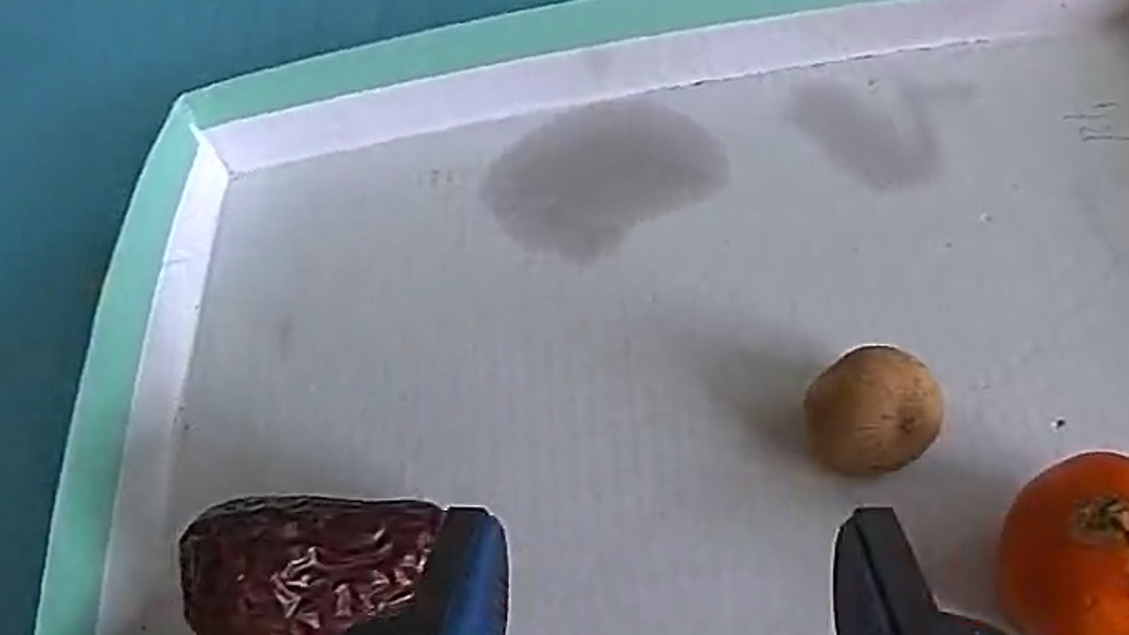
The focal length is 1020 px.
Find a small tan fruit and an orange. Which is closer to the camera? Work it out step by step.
Small tan fruit: at (875, 411), depth ≈ 18.4 cm
Orange: at (1096, 539), depth ≈ 15.1 cm
Depths: 15.1 < 18.4
Closer to the camera: orange
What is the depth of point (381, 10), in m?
0.318
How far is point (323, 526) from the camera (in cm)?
17.8
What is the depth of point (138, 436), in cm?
21.4
